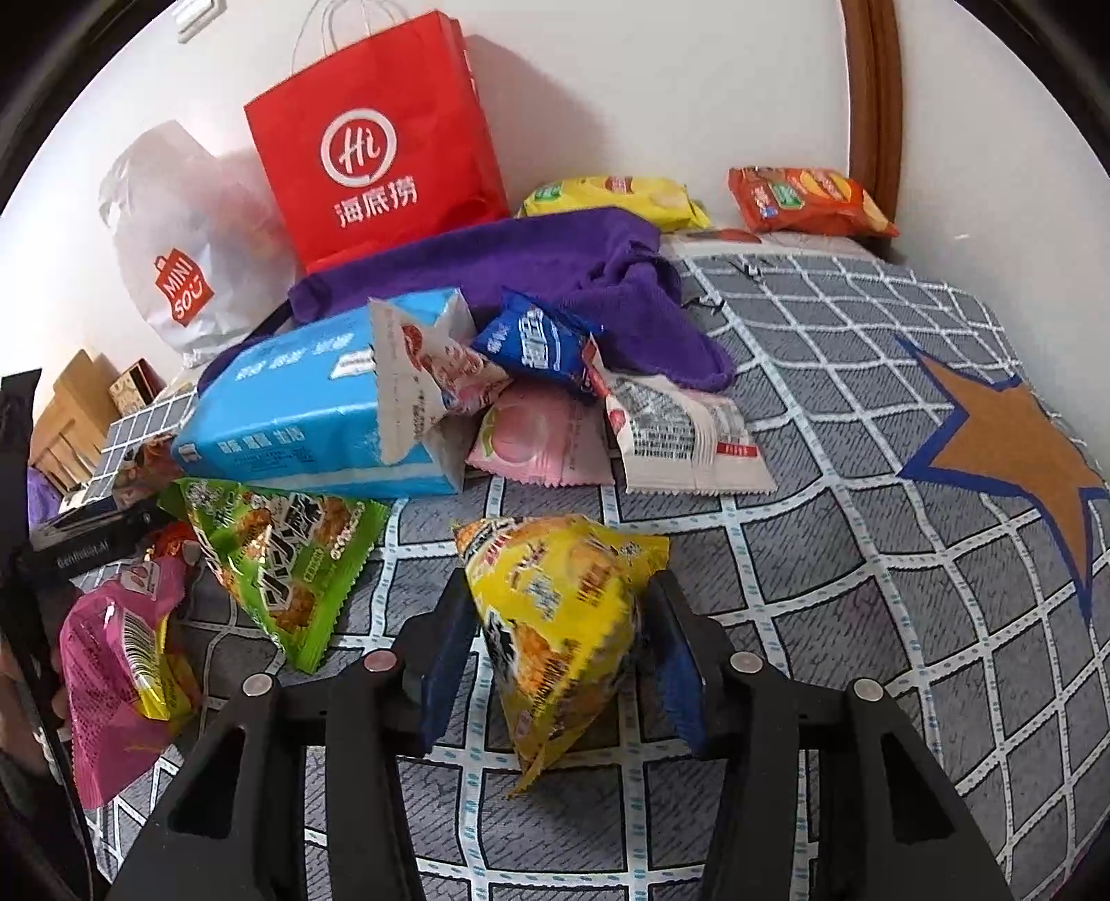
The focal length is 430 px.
Q1. Choose up or down. In the frame, which way is the orange crisp bag at (804,201) from the yellow packet at (555,610)?
A. down B. up
A1. B

Q2. hey, quick one: which side does the orange crisp bag at (804,201) need to scoot toward to be centred horizontally in the picture?
A. left B. right
A2. A

Q3. Which way across the photo must the tissue pack be dragged so that it reaches the dark blue packet at (533,341)? Choose right or left.
A. right B. left
A3. A

Q4. Relative to where the white packet at (679,438) is in the frame, is the yellow crisp bag at (609,198) up or down?
A. up B. down
A4. A

Q5. right or left: where does the orange crisp bag at (804,201) have to go to get to the yellow packet at (555,610)?
A. right B. left
A5. B

Q6. Direction check: does moving the green packet at (284,553) to the dark blue packet at (533,341) mean going left or right in the image?
A. left B. right
A6. B

